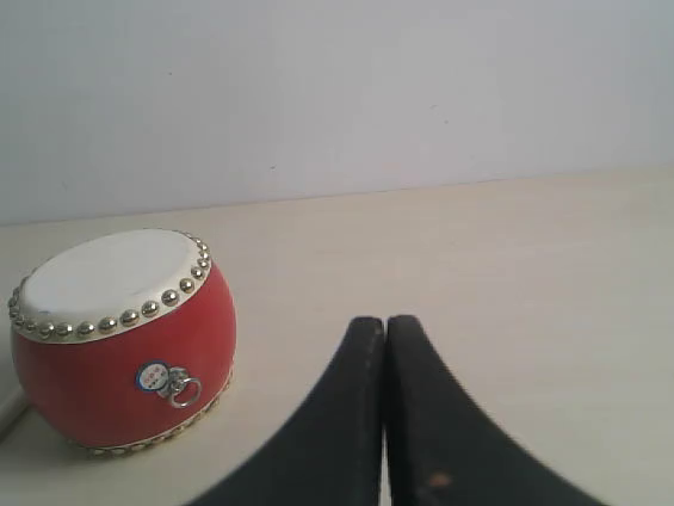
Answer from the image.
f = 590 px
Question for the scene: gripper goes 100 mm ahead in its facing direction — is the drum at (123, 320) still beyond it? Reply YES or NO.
YES
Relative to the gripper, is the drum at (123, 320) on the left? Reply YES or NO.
YES
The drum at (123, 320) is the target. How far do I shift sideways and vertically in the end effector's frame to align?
left by 146 mm / down by 111 mm
